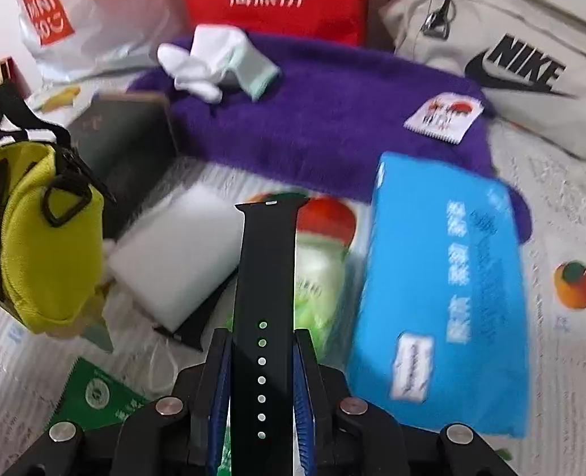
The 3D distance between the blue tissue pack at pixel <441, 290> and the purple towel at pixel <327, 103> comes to 24.9cm.
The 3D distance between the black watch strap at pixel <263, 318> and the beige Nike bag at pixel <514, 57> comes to 38.3cm.
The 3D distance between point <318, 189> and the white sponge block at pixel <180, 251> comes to 11.6cm.
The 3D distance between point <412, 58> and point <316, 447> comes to 41.1cm.
